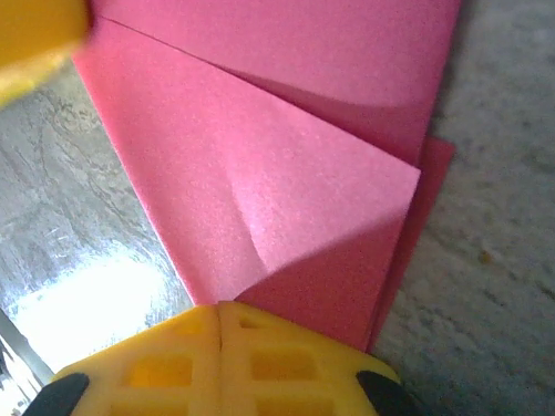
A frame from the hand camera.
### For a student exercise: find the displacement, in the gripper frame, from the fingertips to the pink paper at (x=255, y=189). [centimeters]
Right 0.5 cm / up 3.6 cm / back 0.4 cm.

